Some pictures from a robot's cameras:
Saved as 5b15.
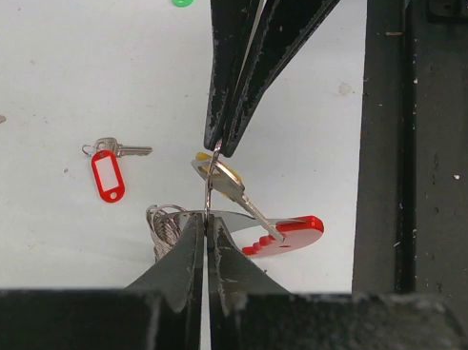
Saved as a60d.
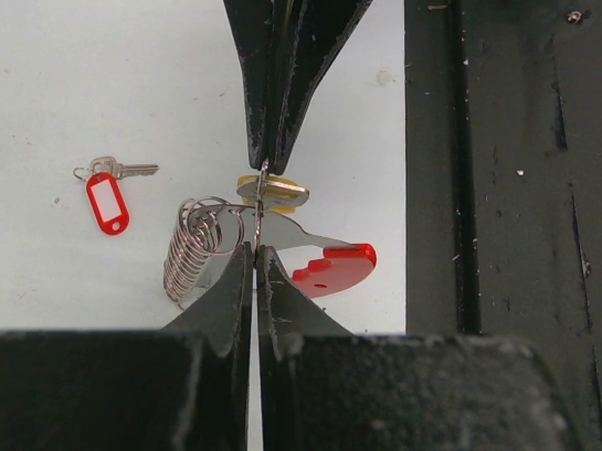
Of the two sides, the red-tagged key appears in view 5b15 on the left.
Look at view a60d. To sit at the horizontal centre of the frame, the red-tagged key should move right.
